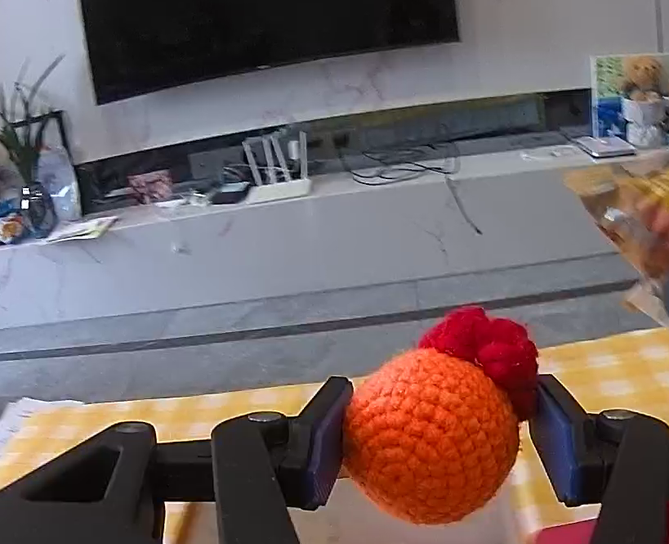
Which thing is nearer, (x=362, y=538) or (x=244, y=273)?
(x=362, y=538)

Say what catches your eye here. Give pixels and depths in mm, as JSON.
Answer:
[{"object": "orange crocheted ball", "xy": [433, 456], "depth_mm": 112}]

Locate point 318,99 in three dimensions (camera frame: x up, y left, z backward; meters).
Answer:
(0.516, 0.056, -1.805)

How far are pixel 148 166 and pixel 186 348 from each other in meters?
0.679

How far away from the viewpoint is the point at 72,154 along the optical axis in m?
1.935

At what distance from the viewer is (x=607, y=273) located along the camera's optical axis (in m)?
1.561

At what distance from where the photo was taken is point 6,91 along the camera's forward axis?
6.107ft

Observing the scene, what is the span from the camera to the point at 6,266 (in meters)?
1.854

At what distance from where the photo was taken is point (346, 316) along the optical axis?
1.619 metres

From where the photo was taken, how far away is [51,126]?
74.25 inches

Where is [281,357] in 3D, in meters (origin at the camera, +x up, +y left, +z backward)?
(-0.207, 0.132, -1.486)

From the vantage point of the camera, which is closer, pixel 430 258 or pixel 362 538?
pixel 362 538

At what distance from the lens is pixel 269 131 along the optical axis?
6.087 ft

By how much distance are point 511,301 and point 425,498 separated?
147.6 cm

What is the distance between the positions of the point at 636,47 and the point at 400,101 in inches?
30.20

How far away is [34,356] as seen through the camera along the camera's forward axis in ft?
5.610

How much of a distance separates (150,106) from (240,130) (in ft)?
1.023
